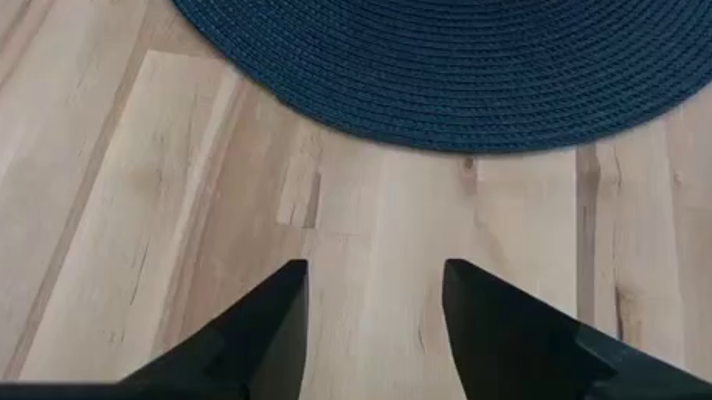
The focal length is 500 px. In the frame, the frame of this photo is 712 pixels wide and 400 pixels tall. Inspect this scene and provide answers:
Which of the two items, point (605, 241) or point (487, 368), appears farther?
point (605, 241)

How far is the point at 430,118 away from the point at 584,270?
9.6 cm

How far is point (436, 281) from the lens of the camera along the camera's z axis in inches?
8.56

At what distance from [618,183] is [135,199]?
0.223 meters

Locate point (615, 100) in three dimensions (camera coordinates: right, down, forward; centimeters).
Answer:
(12.8, -5.0, 25.4)

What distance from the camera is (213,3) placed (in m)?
0.266

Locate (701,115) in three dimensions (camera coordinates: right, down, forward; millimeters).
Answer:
(171, -42, 255)

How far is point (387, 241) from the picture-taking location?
0.732 ft

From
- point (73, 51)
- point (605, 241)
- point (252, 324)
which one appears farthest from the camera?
point (73, 51)

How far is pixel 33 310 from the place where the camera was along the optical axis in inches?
8.01

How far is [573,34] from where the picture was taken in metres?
0.268

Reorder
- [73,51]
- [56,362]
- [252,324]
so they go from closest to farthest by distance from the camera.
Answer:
[252,324] → [56,362] → [73,51]

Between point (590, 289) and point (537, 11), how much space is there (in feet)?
0.489

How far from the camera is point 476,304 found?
8.7 centimetres

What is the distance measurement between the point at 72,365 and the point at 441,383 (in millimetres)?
149

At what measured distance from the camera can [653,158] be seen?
0.245 m

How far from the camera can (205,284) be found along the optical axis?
212mm

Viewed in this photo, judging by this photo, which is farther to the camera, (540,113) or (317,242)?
(540,113)

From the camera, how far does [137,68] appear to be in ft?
0.823

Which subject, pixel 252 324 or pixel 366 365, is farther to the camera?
pixel 366 365

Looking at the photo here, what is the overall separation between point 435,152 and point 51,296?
182 millimetres

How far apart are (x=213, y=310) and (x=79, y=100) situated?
0.129m

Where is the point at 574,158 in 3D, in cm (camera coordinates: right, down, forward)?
(10.3, -2.0, 24.3)
